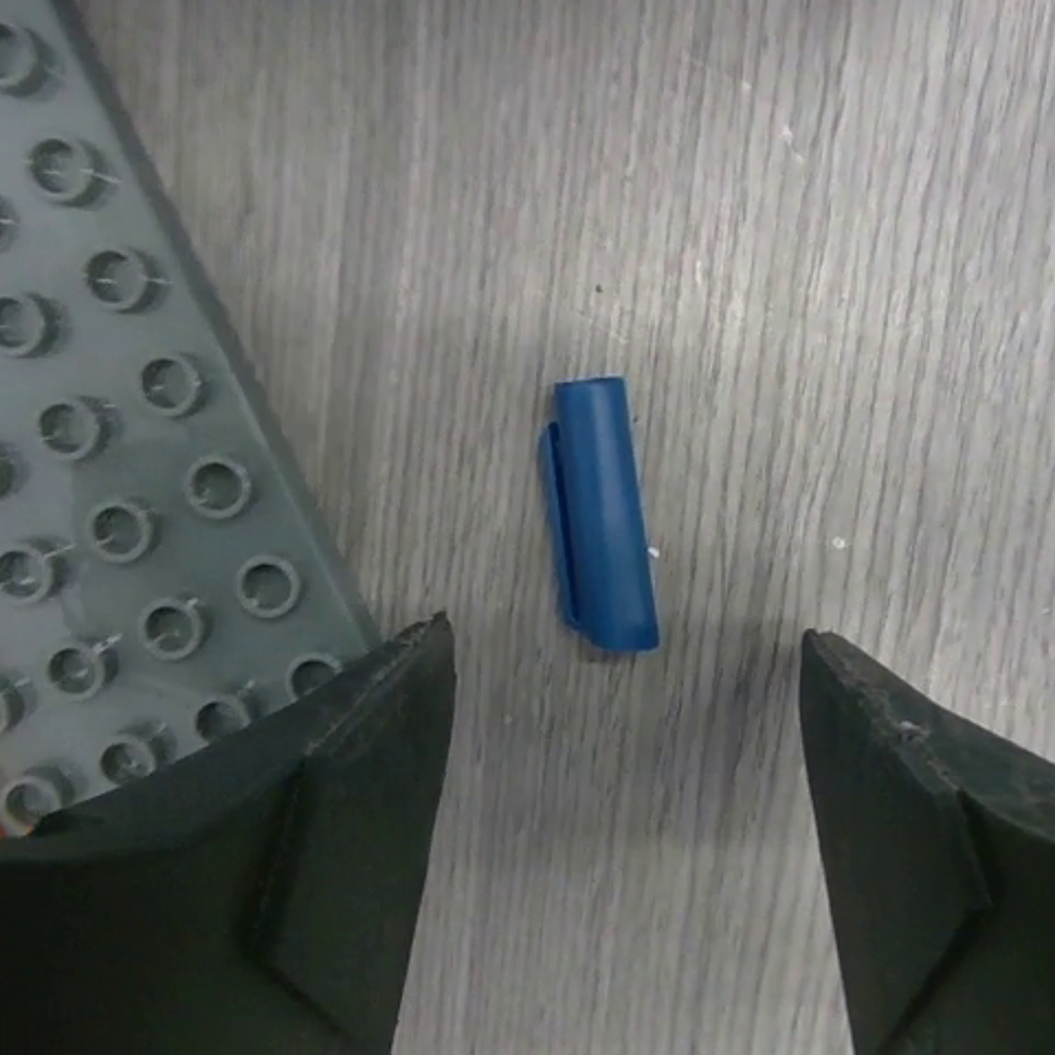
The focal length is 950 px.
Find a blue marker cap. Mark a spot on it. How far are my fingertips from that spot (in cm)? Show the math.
Where the fingertips would meet: at (625, 647), depth ≈ 14.9 cm
Blue marker cap: at (601, 513), depth ≈ 14.5 cm
Forward = object depth - fingertip depth = 14.5 - 14.9 = -0.4 cm
Right of the fingertips ≈ -0.4 cm
Down from the fingertips ≈ -2.1 cm
Distance = √(forward² + right² + down²) = √((-0.4)² + (-0.4)² + (-2.1)²) = 2.2 cm
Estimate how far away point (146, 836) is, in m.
0.069
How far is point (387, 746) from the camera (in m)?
0.107
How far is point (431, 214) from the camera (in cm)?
14.5
